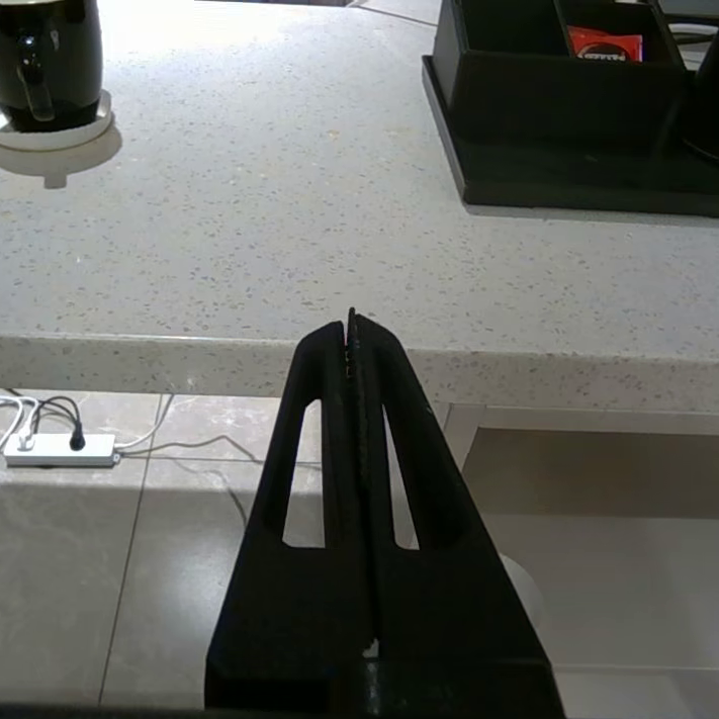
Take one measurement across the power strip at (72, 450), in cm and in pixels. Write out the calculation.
Physical span ~ 22.1 cm
Edge pixels: (4, 449), (114, 451)
Span in the image = sqrt((114 - 4)**2 + (451 - 449)**2) = 110 px
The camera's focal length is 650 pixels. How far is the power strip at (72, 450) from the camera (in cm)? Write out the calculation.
Depth = focal length * physical span / span in the image = 650 * 22.1 / 110 = 130.6 cm
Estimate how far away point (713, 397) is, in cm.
32.6
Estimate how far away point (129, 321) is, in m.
0.32
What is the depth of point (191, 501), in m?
1.24
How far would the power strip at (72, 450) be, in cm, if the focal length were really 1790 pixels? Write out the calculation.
Depth = focal length * physical span / span in the image = 1790 * 22.1 / 110 = 359.6 cm
